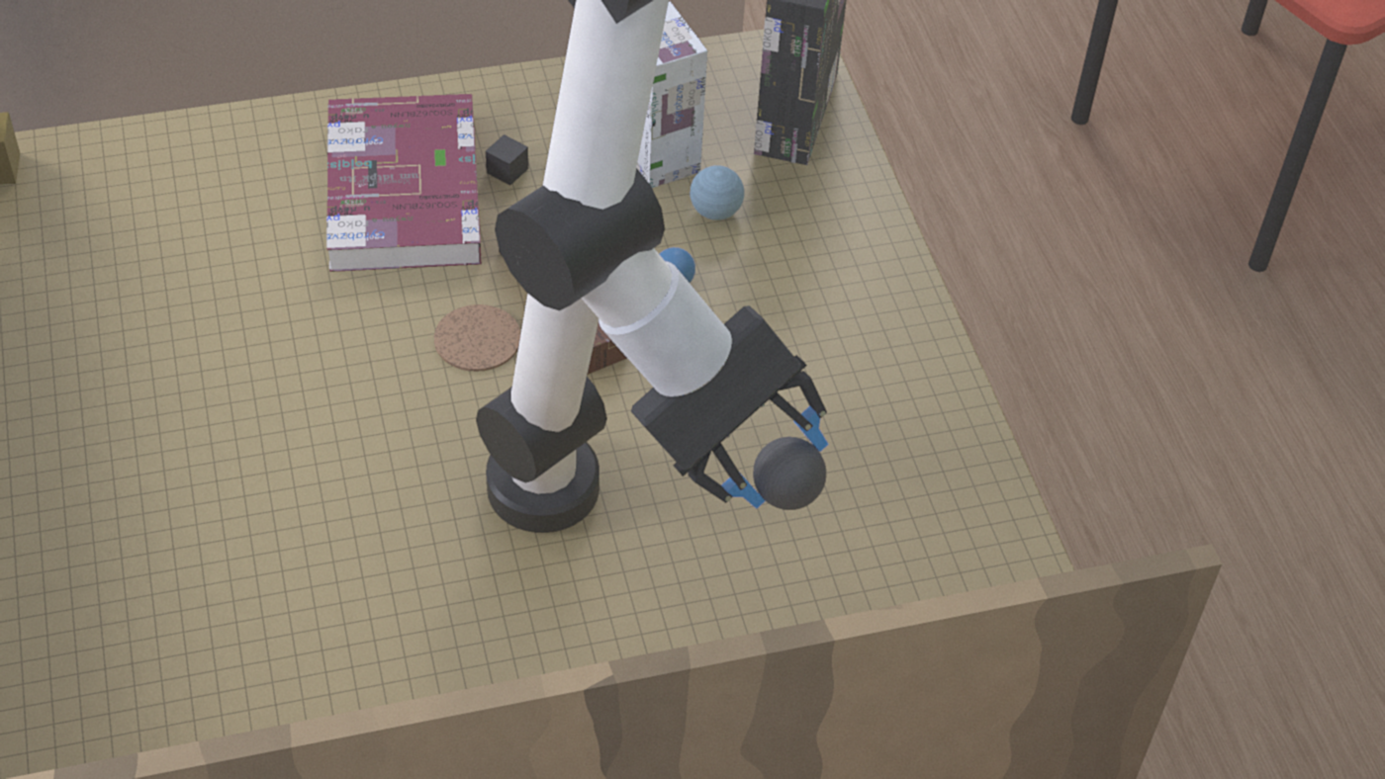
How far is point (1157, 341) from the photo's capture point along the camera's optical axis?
295.5cm

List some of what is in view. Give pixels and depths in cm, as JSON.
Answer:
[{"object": "book", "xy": [402, 183], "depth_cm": 216.4}, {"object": "coaster", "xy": [477, 337], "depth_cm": 206.8}]

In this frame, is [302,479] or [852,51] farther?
[852,51]

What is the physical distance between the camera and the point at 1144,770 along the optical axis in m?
2.504

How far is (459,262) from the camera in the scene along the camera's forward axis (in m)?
2.135

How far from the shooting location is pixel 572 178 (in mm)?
1405

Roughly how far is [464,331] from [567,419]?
0.281 m

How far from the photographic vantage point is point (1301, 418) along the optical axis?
287.3 cm

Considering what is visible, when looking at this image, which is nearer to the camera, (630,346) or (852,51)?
(630,346)

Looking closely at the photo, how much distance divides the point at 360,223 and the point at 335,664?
50.9 cm

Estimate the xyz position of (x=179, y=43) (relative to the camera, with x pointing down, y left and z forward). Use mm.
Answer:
(-435, 644, 2622)

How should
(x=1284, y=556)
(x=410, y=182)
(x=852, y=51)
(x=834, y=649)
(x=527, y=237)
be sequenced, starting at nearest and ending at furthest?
(x=527, y=237), (x=834, y=649), (x=410, y=182), (x=1284, y=556), (x=852, y=51)

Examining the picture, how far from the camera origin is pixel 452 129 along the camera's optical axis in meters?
2.220

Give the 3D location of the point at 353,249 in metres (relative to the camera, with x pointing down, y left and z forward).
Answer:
(-0.141, 0.341, 2.105)

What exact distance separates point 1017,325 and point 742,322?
1.499 metres

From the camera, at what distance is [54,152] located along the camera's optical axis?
221.9cm

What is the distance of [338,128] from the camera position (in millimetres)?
2214

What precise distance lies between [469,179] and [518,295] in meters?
0.148
